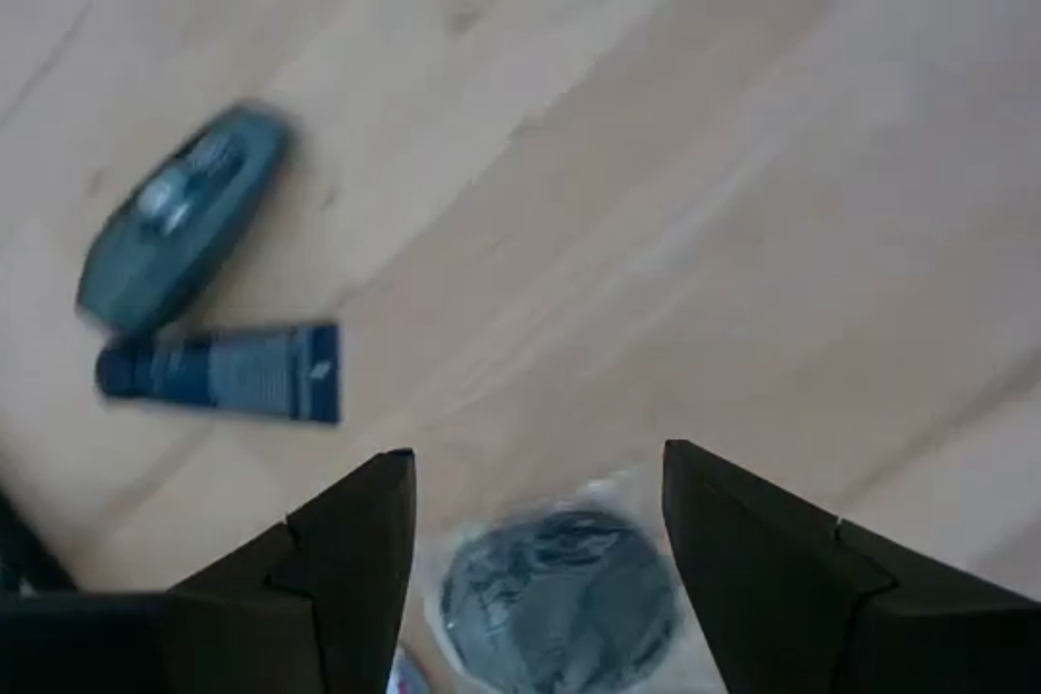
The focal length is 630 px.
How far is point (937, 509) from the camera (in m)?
0.233
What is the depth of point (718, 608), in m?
0.086
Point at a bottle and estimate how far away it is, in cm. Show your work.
Position in the image: (255, 373)
Opposite edges: (97, 373), (338, 373)
Size in pixels = 338 - 97 = 241 px
Real size ~ 10.5 cm
Distance from the camera = focal length * real size / size in pixels = 630 * 10.5 / 241 = 27.4 cm
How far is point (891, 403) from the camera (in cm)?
23.3
